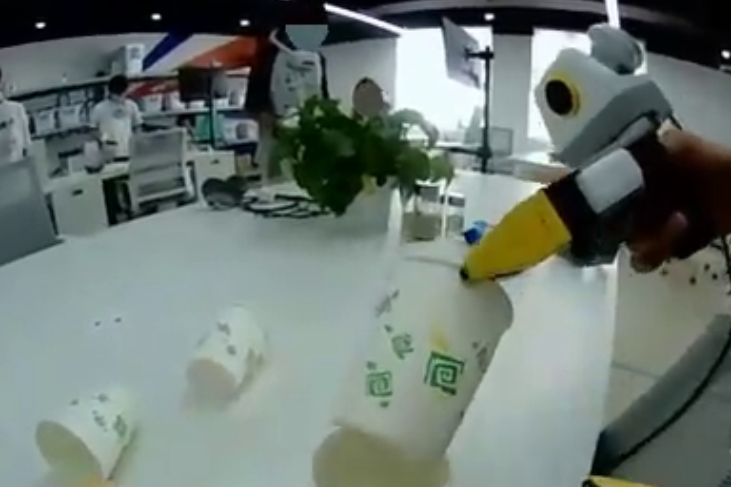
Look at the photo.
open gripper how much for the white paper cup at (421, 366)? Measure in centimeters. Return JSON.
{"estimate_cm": 5.4}
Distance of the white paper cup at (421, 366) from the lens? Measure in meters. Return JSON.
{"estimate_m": 0.166}
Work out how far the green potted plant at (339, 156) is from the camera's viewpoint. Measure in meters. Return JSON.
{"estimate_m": 0.741}
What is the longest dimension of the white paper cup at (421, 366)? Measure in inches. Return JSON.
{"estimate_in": 3.0}
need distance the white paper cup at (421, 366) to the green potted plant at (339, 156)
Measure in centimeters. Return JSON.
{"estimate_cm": 65.4}
